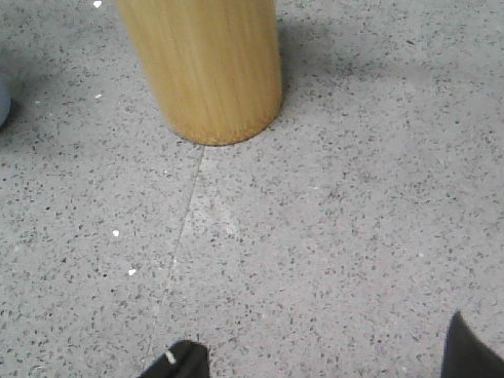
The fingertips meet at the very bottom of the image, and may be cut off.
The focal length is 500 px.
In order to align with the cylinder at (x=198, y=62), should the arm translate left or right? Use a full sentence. To bring the tool in line with the cylinder at (x=198, y=62), nudge it left.
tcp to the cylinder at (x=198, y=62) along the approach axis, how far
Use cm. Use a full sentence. Projected onto the approach axis, the distance from the fingertips to the cylinder at (x=198, y=62) comes to 17.5 cm.
